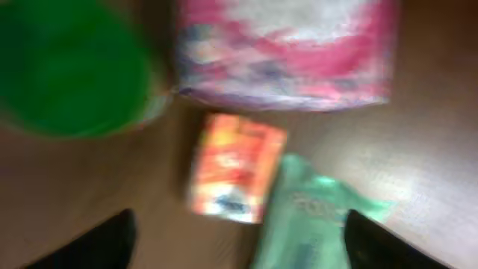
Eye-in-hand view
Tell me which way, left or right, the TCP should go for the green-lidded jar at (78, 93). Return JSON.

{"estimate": "left"}

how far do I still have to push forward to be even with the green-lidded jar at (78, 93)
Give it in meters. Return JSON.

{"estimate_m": 0.034}

